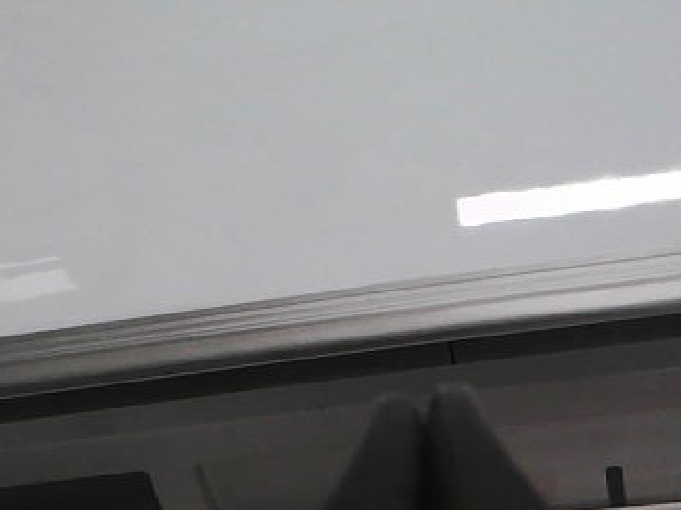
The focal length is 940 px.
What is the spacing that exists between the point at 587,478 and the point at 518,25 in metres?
0.192

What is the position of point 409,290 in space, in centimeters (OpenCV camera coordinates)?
(2.3, 1.2, 31.6)

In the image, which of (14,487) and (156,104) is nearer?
(156,104)

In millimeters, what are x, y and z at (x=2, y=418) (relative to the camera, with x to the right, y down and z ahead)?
(-123, 60, 365)

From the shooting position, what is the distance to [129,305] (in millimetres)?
341

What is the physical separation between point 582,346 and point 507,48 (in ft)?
0.340

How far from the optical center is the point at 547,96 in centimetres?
30.7

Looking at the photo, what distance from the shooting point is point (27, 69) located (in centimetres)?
35.2

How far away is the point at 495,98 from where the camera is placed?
0.311 meters

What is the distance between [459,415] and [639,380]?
0.856 ft

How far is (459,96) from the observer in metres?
0.314

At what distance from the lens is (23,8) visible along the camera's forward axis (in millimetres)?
353

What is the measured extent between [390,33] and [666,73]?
94 millimetres

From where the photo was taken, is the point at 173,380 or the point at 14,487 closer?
the point at 173,380

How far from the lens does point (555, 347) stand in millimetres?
315

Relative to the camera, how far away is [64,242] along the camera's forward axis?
34.7 centimetres

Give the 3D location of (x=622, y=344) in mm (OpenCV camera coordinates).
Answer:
(95, 30, 311)

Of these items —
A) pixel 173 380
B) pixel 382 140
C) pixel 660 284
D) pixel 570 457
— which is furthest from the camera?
pixel 570 457

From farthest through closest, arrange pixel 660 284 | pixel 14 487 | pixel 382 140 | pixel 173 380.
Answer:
pixel 14 487 → pixel 173 380 → pixel 382 140 → pixel 660 284

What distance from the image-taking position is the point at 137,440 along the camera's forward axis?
38.3cm

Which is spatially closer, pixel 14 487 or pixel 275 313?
pixel 275 313

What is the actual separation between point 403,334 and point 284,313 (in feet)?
0.139
